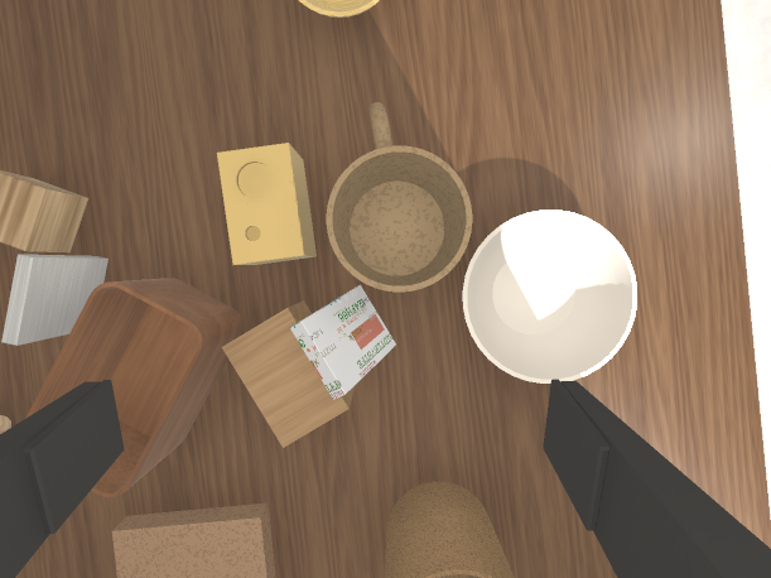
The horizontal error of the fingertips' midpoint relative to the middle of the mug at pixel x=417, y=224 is 6.2 cm.
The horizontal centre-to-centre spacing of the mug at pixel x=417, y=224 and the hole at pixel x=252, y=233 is 9.3 cm.
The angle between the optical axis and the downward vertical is 3°.
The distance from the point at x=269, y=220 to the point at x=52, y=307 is 15.1 cm.
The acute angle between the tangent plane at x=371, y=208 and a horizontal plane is 0°.
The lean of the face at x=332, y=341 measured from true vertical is 31°.
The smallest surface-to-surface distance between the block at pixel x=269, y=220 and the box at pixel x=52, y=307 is 10.8 cm.
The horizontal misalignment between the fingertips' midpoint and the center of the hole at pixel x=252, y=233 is 9.1 cm.
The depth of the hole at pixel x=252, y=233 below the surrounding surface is 0.3 cm.
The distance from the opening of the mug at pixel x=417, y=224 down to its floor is 7.3 cm.
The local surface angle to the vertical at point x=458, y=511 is 1°.
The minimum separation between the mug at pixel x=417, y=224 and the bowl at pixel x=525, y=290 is 1.3 cm.
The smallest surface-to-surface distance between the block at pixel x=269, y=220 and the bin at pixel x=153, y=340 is 3.7 cm.
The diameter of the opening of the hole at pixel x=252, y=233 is 1.0 cm.
